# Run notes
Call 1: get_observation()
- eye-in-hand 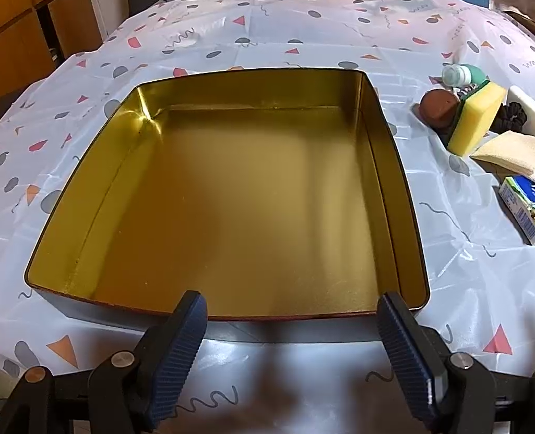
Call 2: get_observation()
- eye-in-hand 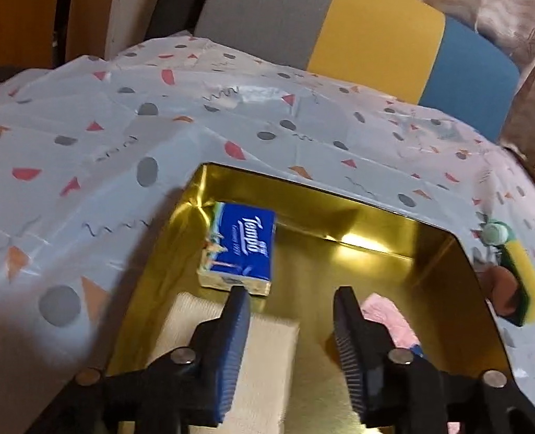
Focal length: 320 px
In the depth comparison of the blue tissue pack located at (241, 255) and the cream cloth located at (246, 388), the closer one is the cream cloth.
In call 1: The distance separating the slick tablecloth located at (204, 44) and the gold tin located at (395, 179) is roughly 47.8 centimeters.
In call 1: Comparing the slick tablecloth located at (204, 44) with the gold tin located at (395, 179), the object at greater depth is the slick tablecloth.
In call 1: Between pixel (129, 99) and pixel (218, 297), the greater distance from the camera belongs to pixel (129, 99).
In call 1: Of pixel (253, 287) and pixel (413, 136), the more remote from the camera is pixel (413, 136).
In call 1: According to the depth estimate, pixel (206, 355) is 20.3 centimeters from the camera.
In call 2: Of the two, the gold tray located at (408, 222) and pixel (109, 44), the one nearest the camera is the gold tray located at (408, 222).
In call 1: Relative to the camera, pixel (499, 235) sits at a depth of 23.7 centimeters.
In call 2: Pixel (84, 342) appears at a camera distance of 17.3 centimeters.
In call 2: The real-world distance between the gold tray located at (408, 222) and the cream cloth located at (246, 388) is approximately 22.5 centimeters.
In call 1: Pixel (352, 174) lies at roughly 29.4 centimeters from the camera.
